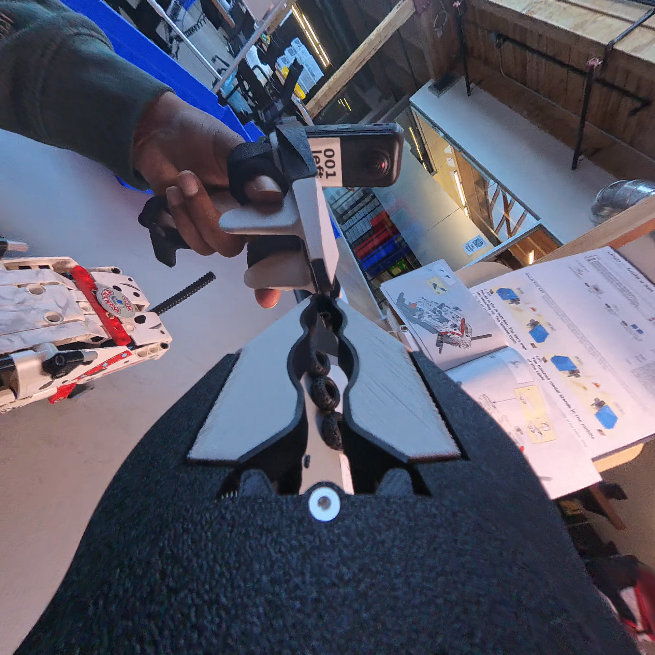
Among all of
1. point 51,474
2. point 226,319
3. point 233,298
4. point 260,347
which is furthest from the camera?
point 233,298

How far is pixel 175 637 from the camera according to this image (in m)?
0.038

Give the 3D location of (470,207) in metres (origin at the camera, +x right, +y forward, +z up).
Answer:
(2.274, 4.376, 1.910)

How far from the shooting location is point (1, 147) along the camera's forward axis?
0.817 ft

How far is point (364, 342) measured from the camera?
0.332 feet

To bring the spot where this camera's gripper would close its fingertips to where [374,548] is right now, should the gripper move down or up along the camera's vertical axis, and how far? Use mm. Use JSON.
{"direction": "down", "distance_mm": 51}

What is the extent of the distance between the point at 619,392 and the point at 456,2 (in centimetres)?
565.6

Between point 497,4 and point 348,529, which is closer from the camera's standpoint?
point 348,529

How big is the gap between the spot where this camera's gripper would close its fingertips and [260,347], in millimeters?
63

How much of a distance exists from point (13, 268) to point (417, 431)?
20.3 cm

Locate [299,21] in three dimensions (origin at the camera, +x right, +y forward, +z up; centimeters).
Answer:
(-47.1, 465.5, 518.6)

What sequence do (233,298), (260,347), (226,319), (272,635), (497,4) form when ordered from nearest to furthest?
(272,635), (260,347), (226,319), (233,298), (497,4)

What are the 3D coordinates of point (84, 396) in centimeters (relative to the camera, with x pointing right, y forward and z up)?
(-17.8, 20.1, -5.0)

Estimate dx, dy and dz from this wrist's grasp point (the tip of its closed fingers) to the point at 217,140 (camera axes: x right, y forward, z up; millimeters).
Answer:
(-77, 38, 115)

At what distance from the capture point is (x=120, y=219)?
1.035ft

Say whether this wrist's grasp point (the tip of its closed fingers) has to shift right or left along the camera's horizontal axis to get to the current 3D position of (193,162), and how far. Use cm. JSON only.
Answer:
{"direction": "left", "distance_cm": 9.7}

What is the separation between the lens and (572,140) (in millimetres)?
3511

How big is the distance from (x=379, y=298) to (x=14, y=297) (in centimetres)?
485.7

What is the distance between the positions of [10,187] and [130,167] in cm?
12.6

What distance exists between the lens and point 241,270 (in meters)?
0.464

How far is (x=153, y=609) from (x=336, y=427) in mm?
373

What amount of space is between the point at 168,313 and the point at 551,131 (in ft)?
17.446

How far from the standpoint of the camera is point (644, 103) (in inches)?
105.96

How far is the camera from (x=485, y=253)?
3.752 metres

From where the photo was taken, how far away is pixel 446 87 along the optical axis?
4938 mm

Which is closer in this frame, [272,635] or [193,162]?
[272,635]

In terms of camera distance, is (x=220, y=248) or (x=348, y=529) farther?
(x=220, y=248)
